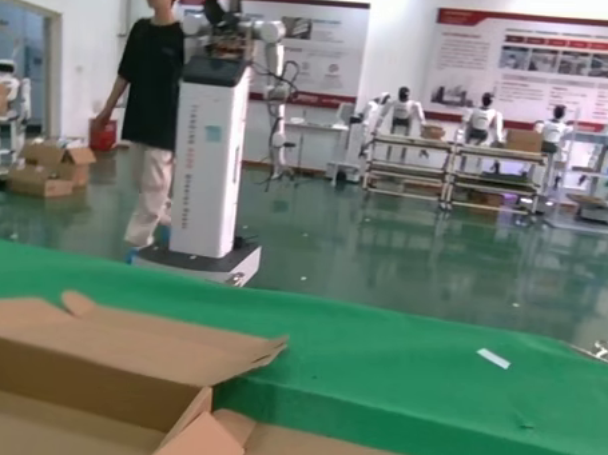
So which is further, the spot at (533, 172) or the spot at (304, 254)?
the spot at (533, 172)
Need to know the nearer one: the spot at (287, 348) or the spot at (401, 76).
the spot at (287, 348)
Distance to the spot at (344, 99) exceeds distance to the spot at (92, 412) by how much?
20.7 feet
Checking: how far is the spot at (370, 115) from my camera right now?
21.4 feet
Distance, the spot at (401, 76) to the spot at (287, 348)?
21.3 feet
What is the distance between the spot at (344, 99) and the spot at (92, 412), measured point to point?
21.6 feet
